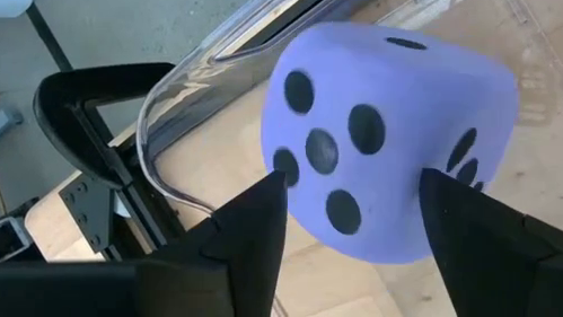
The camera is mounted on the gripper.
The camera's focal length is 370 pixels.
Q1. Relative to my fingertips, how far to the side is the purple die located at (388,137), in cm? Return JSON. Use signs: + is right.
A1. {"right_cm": 1.1}

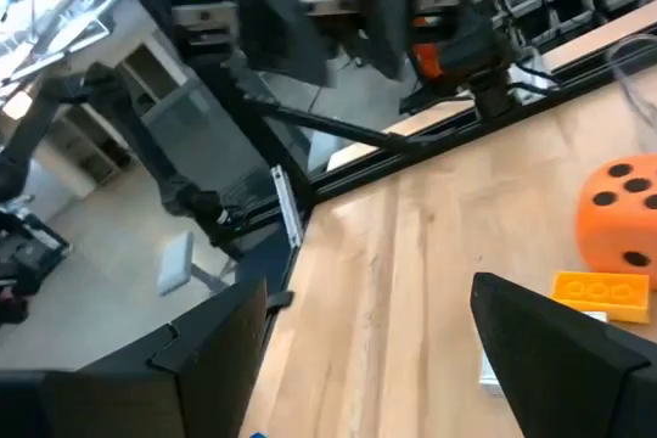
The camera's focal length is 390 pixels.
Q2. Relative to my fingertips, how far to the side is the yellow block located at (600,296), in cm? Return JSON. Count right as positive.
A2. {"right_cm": 20.4}

